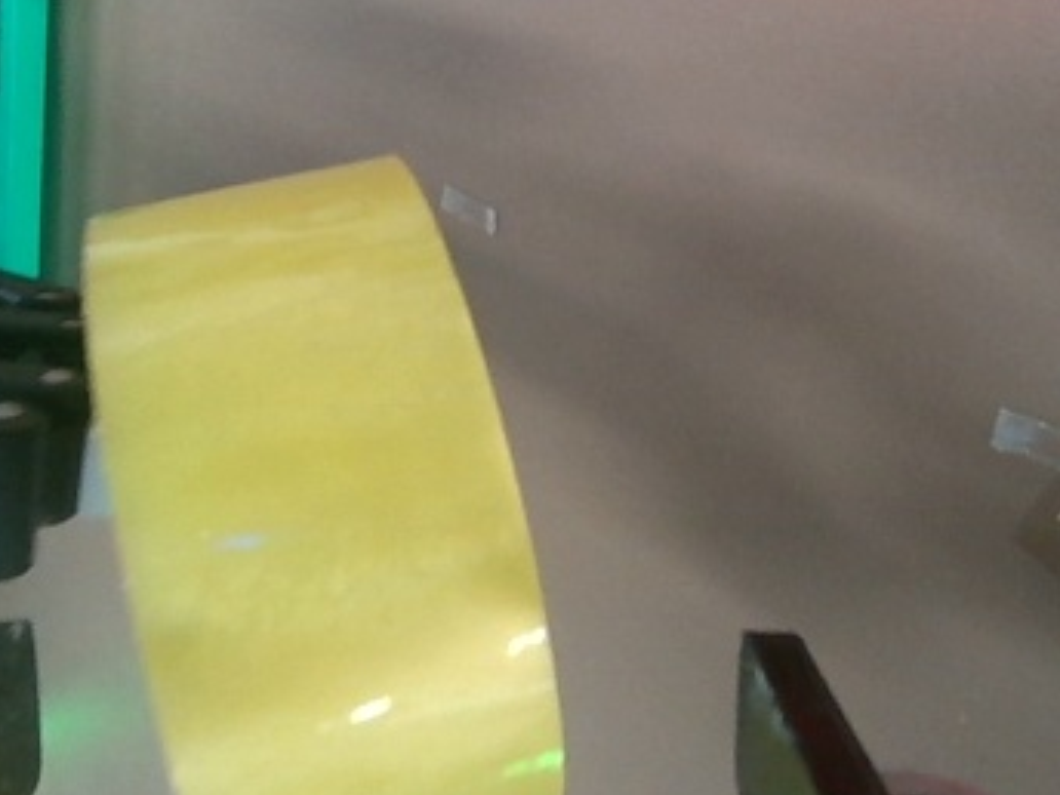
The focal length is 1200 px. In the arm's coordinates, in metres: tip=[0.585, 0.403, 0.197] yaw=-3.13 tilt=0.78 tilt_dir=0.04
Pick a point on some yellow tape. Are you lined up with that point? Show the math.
Yellow tape: at (337, 611)
Going straight down, the gripper lands at: (436, 639)
Offset right in the picture ≈ -0.011 m
Offset up in the picture ≈ 0.004 m
Picture right, in the arm's axes = (cos(yaw), sin(yaw)) = (cos(-3.13), sin(-3.13)) = (-1.000, -0.012)
Picture up, in the arm's axes = (-sin(yaw), cos(yaw)) = (0.012, -1.000)
Move = offset right × picture right + offset up × picture up = -0.011 × (-1.000, -0.012) + 0.004 × (0.012, -1.000) = (0.011, -0.004) m
Target = tip + move = (0.585, 0.403) + (0.011, -0.004) = (0.596, 0.399) m
Length of the move = √(0.011² + (-0.004)²) = 0.012 m
Lined up (within 0.02 m)? 0.012 < 0.02, so yes
